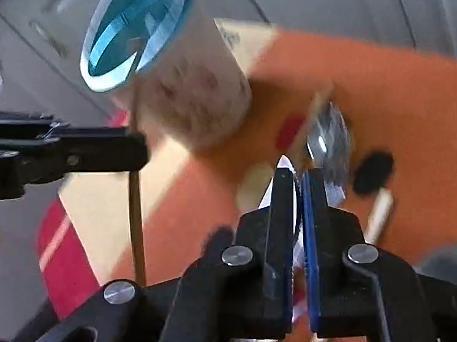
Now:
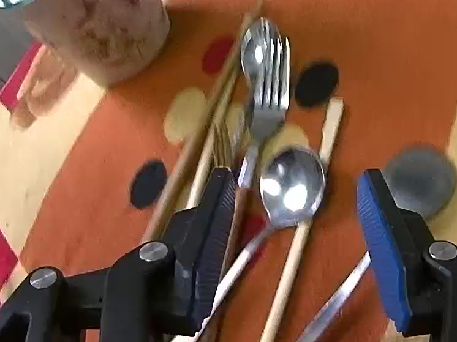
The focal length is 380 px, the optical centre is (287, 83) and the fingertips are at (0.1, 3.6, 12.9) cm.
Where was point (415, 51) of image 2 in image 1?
out of view
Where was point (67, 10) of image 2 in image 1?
[149, 91]
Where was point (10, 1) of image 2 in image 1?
[97, 85]
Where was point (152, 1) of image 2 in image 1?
[231, 79]
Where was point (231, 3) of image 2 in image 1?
[305, 81]
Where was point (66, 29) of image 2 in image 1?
[150, 104]
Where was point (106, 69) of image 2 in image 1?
[190, 137]
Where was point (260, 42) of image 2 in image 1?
[324, 131]
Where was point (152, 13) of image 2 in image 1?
[231, 92]
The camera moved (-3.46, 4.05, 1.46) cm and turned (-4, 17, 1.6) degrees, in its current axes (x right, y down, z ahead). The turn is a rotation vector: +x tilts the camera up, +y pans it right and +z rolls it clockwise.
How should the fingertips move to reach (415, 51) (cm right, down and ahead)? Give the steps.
Same point in image 1: out of view, so can't triangulate
Depth by eye ≈ 23.2 cm
Right of the camera ≈ 8.2 cm
Down from the camera ≈ -2.1 cm
From the fingertips = (right, down, depth) - fingertips = (8.2, -2.1, 23.2) - (0.1, 3.6, 12.9) = (8.1, -5.7, 10.3) cm
If I closed now, would that point be between the fingertips? no
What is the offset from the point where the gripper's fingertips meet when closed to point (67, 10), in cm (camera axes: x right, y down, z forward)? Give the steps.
Same point in image 1: (149, 91)
Lens distortion: too large to triangulate
Depth by eye ≈ 21.1 cm
Right of the camera ≈ -14.2 cm
Down from the camera ≈ -4.7 cm
From the fingertips = (right, down, depth) - fingertips = (-14.2, -4.7, 21.1) - (0.1, 3.6, 12.9) = (-14.3, -8.3, 8.2) cm
If I closed now, would that point be between the fingertips? no
